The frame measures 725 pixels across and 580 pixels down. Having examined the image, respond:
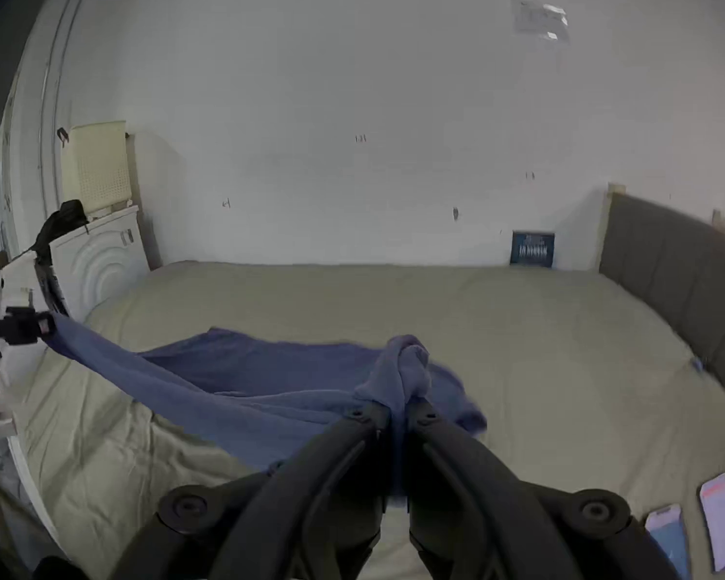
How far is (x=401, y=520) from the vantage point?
0.25 metres

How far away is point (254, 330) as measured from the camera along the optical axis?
0.66 metres

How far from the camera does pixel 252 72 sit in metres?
0.84

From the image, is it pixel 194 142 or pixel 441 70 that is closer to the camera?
pixel 441 70

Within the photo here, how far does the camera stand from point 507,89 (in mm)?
688

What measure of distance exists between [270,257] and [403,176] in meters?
0.66

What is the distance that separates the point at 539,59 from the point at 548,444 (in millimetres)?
1135

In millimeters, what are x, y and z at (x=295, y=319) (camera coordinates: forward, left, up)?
(697, 172, -76)

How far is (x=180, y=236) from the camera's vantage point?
4.136 ft

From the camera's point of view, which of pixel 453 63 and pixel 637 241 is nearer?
pixel 637 241

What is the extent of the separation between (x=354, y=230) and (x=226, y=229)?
2.037ft

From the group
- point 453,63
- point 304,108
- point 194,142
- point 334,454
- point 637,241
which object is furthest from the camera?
point 194,142

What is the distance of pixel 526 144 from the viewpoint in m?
0.76

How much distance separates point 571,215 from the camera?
0.81 m

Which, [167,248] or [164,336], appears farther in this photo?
[167,248]

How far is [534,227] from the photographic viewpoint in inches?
34.37

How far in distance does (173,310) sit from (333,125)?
83.9 centimetres

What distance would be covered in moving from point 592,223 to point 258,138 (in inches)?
54.09

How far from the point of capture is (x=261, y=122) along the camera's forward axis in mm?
931

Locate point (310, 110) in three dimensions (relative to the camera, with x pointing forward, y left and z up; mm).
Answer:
(876, 214, 656)

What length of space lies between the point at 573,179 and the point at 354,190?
0.83m

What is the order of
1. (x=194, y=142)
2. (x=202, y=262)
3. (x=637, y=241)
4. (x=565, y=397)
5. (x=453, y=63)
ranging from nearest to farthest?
(x=565, y=397)
(x=637, y=241)
(x=453, y=63)
(x=194, y=142)
(x=202, y=262)

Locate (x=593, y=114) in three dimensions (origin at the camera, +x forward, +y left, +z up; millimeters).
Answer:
(620, -822, 648)
